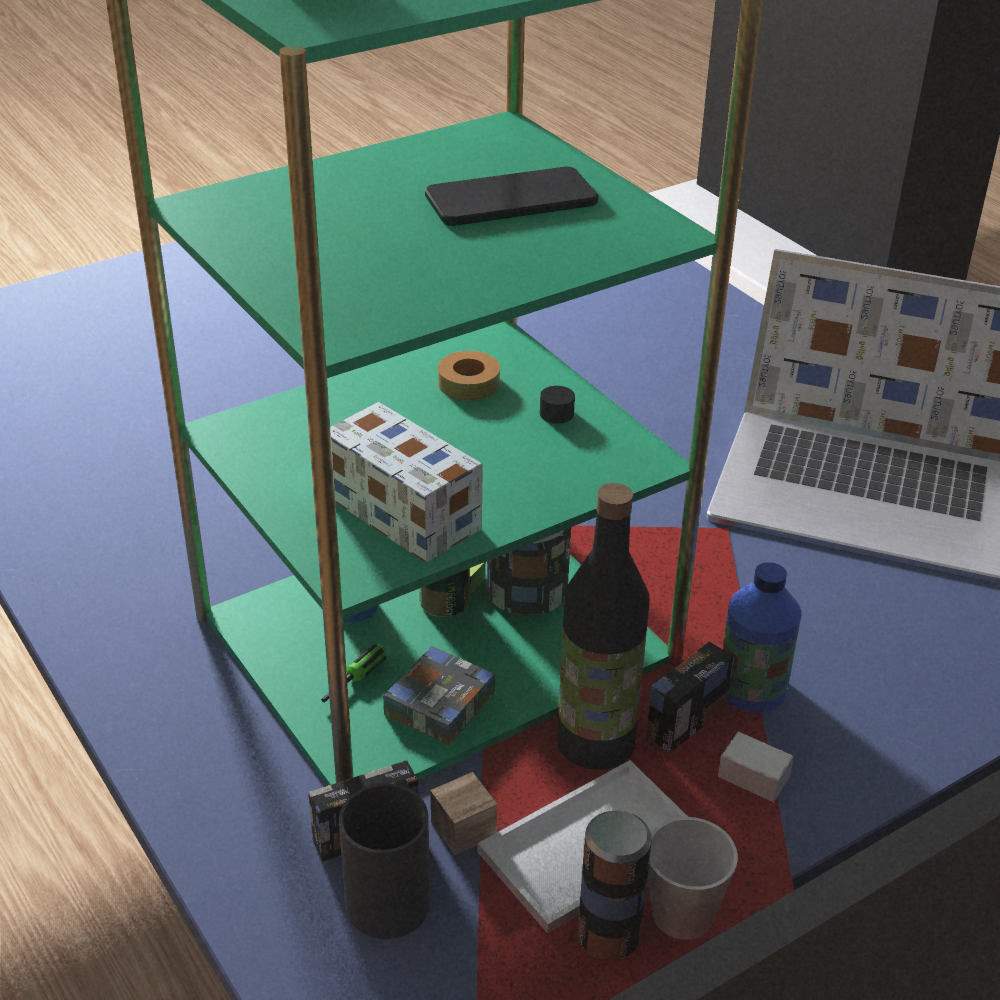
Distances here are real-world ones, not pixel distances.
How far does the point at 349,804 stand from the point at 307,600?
386 millimetres

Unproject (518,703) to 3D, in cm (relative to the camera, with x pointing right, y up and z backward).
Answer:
(1.8, -20.1, -146.5)

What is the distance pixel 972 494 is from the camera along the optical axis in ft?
5.73

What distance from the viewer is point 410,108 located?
4.49 metres

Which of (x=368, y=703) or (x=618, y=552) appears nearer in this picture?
(x=618, y=552)

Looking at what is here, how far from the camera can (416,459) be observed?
1.26 metres

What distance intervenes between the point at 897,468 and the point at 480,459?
0.64m

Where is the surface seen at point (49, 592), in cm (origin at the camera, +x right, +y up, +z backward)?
(-48.6, -10.0, -160.3)

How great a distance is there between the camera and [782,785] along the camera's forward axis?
1.39m

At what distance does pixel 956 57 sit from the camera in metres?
2.75

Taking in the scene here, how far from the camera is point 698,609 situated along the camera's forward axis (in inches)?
62.81

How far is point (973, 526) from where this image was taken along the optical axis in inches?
66.89

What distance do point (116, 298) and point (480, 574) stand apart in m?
0.81

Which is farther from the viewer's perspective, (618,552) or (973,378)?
(973,378)

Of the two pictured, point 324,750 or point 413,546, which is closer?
point 413,546

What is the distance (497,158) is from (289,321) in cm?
33.4

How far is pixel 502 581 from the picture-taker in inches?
60.75
